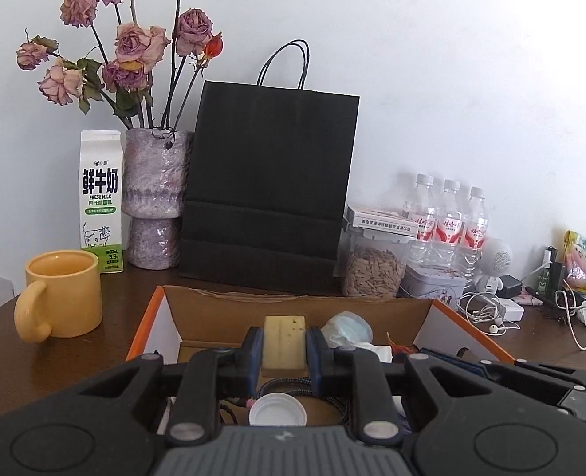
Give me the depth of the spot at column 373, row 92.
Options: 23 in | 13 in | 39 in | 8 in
23 in
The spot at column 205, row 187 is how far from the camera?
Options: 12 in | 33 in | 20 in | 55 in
20 in
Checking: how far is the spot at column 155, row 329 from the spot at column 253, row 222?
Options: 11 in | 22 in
11 in
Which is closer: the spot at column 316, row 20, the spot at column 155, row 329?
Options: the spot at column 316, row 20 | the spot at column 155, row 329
the spot at column 155, row 329
